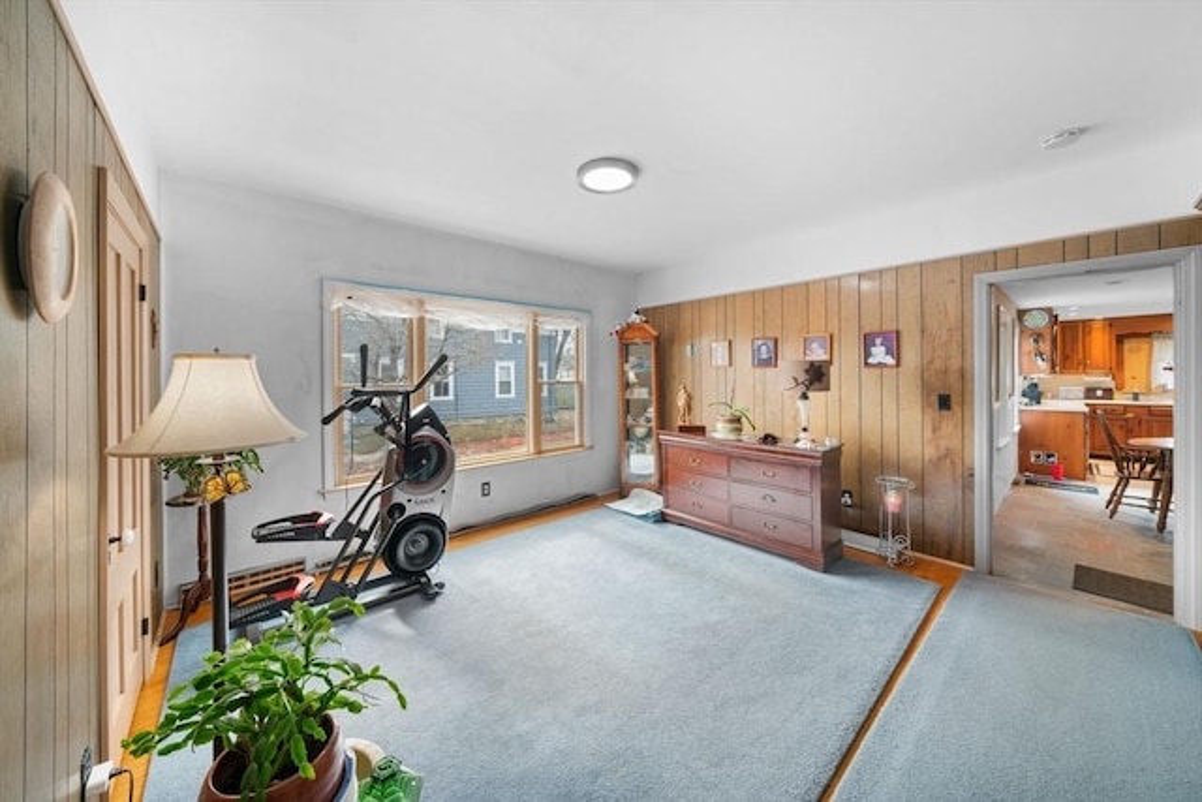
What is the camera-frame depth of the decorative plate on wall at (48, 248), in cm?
98.2
